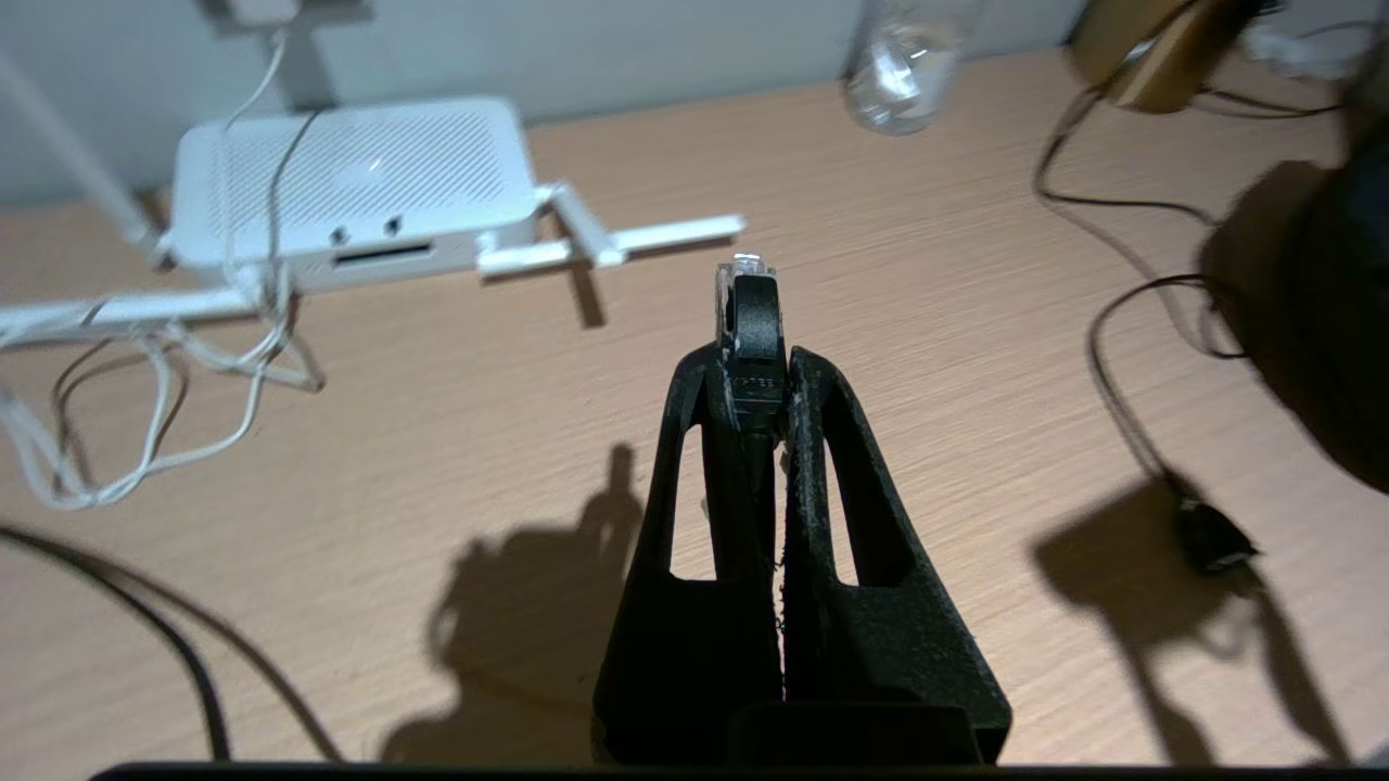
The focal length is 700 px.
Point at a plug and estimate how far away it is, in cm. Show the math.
Location: (1218, 546)
Edges: (1186, 559), (1227, 517)
Size in pixels = sqrt((1227 - 1186)^2 + (559 - 517)^2) = 59 px
Real size ≈ 3.1 cm
Depth = focal length * real size / size in pixels = 700 * 3.1 / 59 = 36.8 cm
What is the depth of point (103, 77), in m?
0.38
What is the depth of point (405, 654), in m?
0.32
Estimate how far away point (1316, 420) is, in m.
0.43
